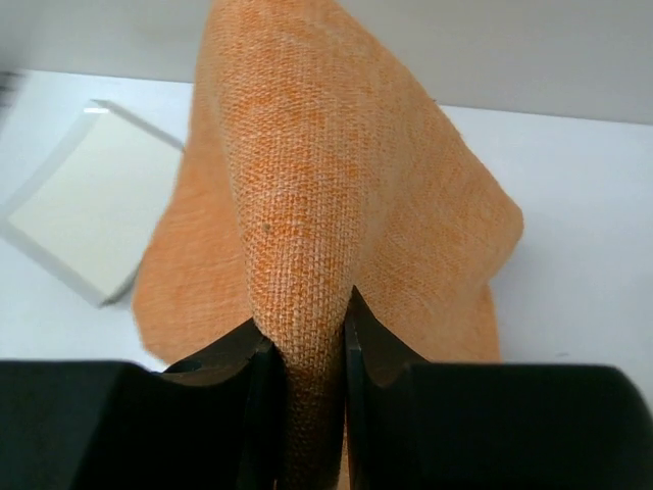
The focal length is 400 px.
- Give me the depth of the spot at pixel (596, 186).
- about 457 mm
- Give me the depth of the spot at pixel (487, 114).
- about 504 mm
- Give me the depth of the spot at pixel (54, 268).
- about 511 mm
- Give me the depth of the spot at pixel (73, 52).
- about 565 mm
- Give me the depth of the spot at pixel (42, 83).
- about 622 mm
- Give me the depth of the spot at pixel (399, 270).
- about 179 mm
